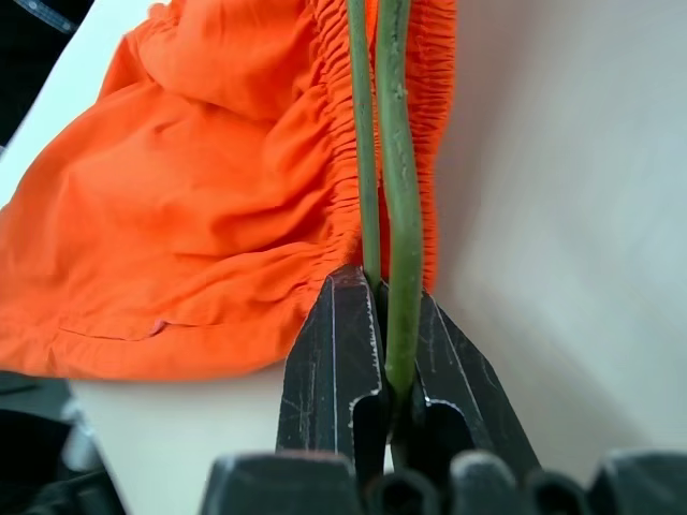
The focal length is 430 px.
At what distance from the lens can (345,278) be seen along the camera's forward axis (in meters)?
0.08

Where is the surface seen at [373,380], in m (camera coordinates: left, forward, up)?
(-0.005, 0.059, -0.017)

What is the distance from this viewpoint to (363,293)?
75 millimetres

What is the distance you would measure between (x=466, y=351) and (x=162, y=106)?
0.20m

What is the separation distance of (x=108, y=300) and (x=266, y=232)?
0.11 m

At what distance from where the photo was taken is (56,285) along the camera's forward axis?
23.6 centimetres

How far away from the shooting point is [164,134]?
0.20 metres

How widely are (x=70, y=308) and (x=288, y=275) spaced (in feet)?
0.54

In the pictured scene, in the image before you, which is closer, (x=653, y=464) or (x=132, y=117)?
(x=653, y=464)

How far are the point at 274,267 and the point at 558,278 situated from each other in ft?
0.25

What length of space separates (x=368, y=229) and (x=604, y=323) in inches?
2.36

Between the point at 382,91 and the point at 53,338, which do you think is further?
the point at 53,338

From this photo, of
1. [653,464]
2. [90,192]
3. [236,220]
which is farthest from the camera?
[90,192]

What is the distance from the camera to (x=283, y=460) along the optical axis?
4.8 cm

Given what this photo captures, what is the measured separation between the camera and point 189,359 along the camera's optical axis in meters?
0.15

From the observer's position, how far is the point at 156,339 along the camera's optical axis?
6.53 inches

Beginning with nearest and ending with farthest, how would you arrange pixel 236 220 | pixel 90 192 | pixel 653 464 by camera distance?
pixel 653 464 < pixel 236 220 < pixel 90 192

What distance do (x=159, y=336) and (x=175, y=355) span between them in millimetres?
12

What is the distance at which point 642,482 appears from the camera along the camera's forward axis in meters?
0.05

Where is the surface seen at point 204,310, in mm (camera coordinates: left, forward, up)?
(47, 150, -19)

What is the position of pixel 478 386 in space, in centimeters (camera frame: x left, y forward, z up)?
(-2.0, 6.1, -1.9)

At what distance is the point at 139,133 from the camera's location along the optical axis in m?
0.21

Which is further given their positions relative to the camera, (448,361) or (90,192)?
(90,192)
